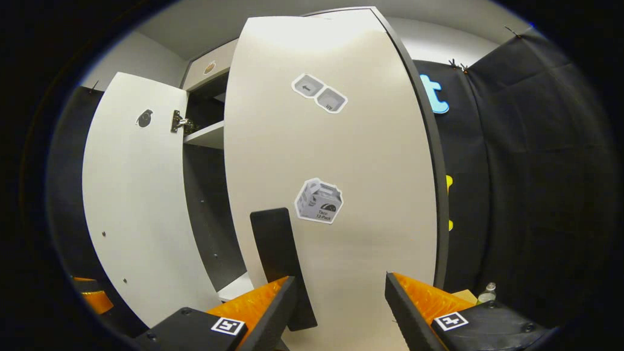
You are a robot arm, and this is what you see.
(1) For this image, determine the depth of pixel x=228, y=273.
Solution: About 44.8 centimeters
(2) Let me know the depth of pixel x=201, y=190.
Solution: About 43.6 centimeters
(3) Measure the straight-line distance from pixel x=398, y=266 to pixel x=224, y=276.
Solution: About 45.5 centimeters
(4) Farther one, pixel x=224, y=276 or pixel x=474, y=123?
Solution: Pixel x=474, y=123
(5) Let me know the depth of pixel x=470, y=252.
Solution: About 70.9 centimeters
